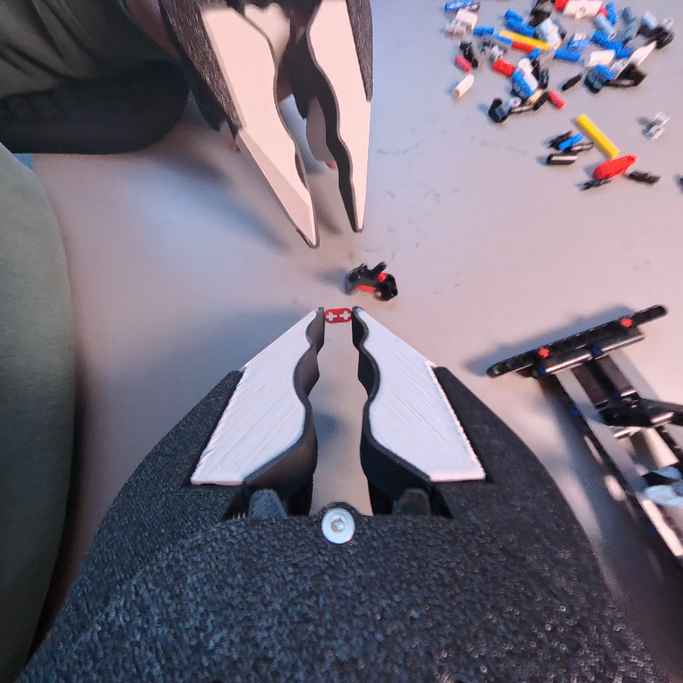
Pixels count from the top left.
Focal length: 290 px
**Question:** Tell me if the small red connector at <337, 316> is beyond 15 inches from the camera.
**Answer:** No

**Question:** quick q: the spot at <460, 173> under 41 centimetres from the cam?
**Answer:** Yes

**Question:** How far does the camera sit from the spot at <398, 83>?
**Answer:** About 22.9 centimetres from the camera.

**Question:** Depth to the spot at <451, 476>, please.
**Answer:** Approximately 6.4 centimetres.

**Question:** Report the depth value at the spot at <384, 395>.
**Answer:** Looks like 8.6 centimetres.

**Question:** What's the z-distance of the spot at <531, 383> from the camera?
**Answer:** I'd say 16.5 centimetres.

